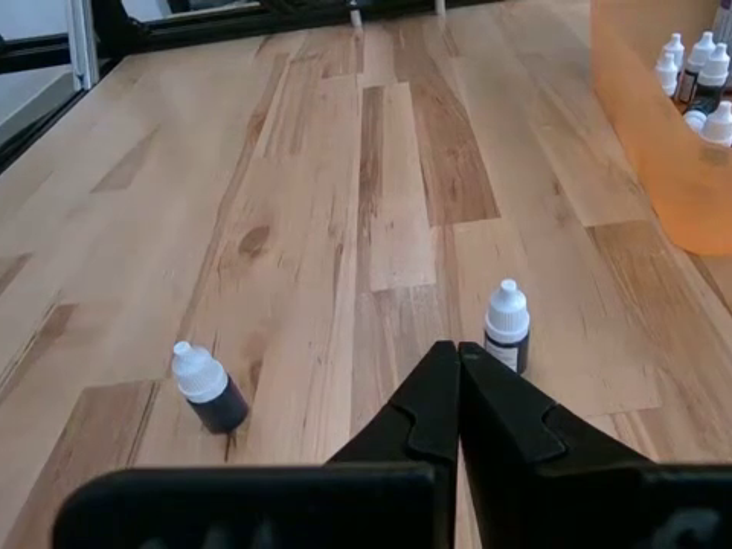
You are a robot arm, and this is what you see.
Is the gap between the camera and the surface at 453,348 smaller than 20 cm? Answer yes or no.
Yes
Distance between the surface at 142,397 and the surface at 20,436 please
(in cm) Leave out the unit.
5.4
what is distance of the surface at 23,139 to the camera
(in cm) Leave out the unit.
50.3
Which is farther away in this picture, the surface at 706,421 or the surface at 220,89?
surface at 220,89
